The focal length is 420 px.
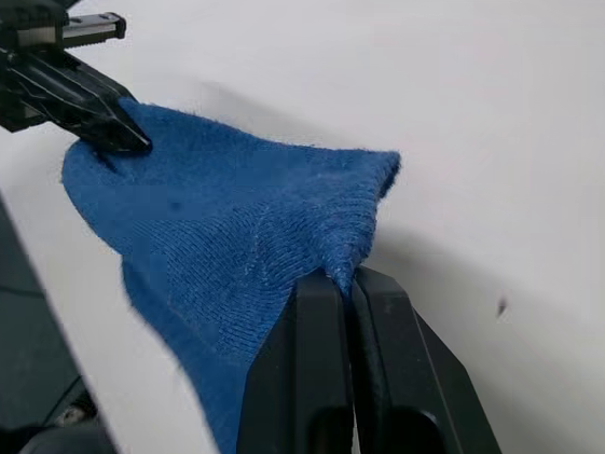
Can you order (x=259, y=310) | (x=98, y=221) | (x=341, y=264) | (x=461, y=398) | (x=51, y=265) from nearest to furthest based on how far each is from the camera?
(x=461, y=398), (x=341, y=264), (x=259, y=310), (x=98, y=221), (x=51, y=265)

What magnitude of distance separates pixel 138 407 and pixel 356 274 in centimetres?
16.1

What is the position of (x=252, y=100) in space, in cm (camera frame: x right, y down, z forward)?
(-3.5, -8.9, 29.9)

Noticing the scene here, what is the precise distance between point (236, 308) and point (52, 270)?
206 millimetres

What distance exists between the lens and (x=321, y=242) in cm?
9.7

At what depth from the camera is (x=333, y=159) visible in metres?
0.138

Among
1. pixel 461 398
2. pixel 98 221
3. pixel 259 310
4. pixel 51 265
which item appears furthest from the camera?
pixel 51 265

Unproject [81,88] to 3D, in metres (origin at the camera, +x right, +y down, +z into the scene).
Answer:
(-0.106, -0.066, 0.201)

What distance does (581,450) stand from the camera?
13.5 cm

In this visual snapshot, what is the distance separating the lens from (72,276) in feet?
0.847

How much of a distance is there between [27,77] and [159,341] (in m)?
0.141

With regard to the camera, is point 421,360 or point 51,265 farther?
point 51,265

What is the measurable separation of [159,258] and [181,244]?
1.1cm

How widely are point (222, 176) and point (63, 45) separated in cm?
13.2

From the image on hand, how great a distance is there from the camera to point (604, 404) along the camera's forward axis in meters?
0.140

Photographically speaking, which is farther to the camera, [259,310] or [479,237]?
[479,237]

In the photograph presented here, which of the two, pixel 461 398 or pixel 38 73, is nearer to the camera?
pixel 461 398

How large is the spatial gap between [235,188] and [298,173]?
2.7 centimetres

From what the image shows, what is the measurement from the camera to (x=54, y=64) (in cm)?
20.9

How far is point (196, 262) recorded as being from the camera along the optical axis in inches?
5.05

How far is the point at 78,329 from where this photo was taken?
0.771 feet

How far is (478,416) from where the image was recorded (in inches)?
2.29

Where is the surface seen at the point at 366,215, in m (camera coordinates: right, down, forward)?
(0.015, -0.003, 0.099)
